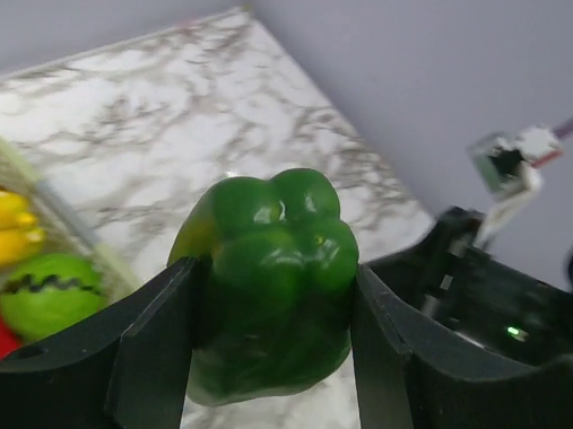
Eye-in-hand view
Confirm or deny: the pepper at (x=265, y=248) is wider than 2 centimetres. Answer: Yes
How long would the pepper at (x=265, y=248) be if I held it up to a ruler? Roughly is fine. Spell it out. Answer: Seven centimetres
